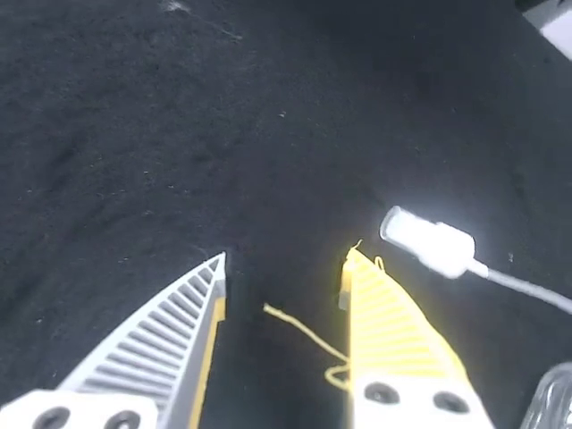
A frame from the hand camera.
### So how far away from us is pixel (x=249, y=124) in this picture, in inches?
Maybe 7.8 inches.

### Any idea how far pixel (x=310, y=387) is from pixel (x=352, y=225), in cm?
7.6 centimetres or so.

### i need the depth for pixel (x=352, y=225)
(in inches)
Estimated at 7.9 inches.

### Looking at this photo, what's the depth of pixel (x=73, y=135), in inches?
Maybe 6.7 inches.

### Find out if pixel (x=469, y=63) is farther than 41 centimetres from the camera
No.

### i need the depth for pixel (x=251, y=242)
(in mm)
181 millimetres or so.

